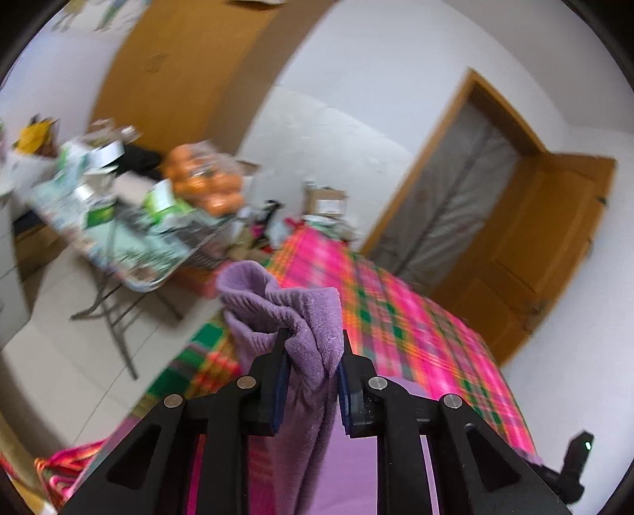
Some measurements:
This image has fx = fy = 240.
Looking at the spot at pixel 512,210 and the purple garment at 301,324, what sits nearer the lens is the purple garment at 301,324.
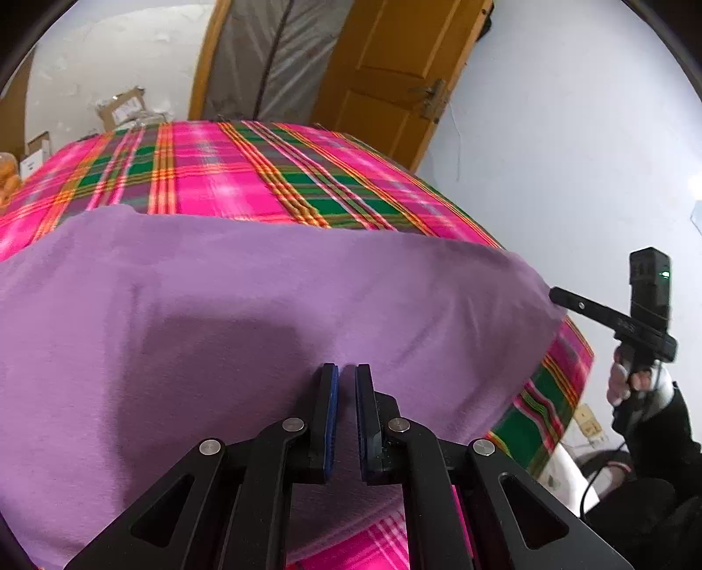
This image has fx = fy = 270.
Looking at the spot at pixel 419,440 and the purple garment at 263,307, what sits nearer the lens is the spot at pixel 419,440.
